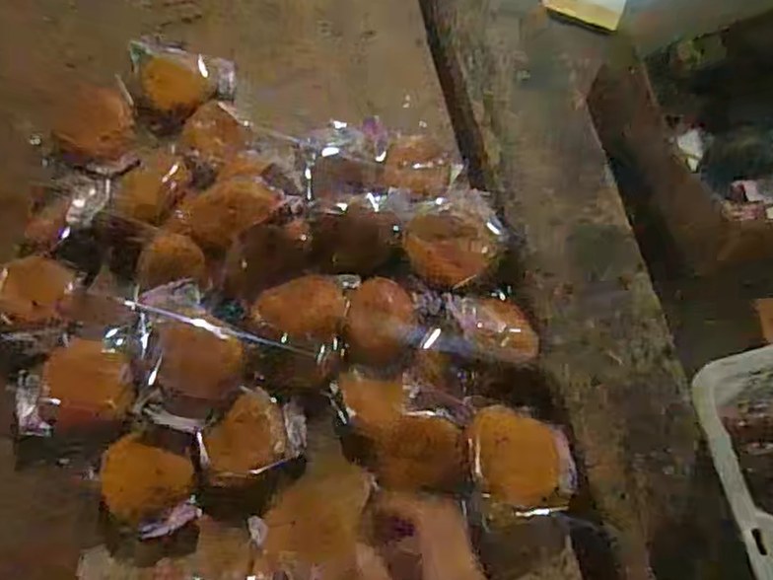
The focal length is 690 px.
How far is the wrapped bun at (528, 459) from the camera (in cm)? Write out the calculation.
Edges: (470, 459), (573, 459)
Real span ~ 8.6 cm
Span in the image = 573 - 470 = 103 px
Distance from the camera = focal length * real span / span in the image = 690 * 8.6 / 103 = 57.6 cm
